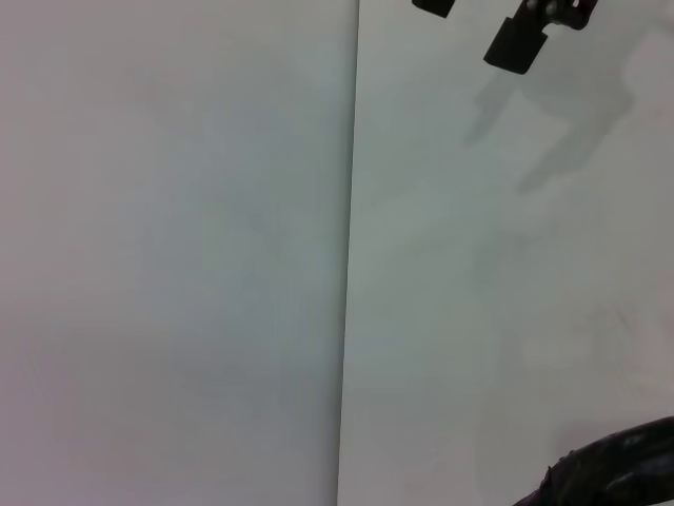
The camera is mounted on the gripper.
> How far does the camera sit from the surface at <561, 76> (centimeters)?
42.1 centimeters
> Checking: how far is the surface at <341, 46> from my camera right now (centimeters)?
54.8 centimeters
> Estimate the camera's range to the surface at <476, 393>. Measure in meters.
0.395 meters
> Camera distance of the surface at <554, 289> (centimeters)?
38.0 centimeters
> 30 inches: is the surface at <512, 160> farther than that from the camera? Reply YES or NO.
NO
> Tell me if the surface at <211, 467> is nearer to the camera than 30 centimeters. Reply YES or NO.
NO
